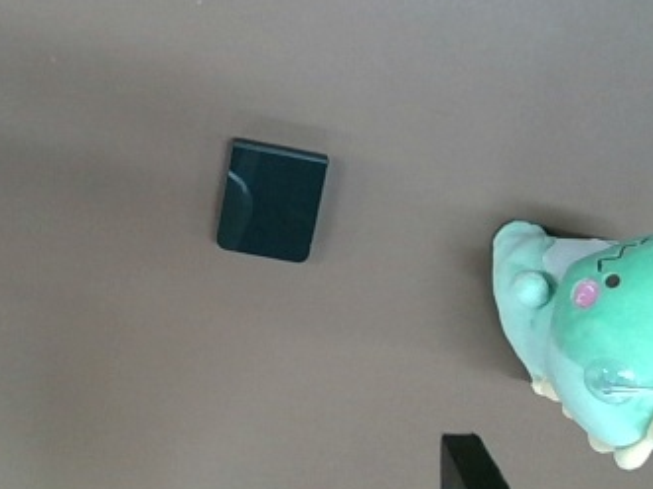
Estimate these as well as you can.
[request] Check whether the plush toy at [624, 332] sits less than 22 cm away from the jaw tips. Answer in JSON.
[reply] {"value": false}
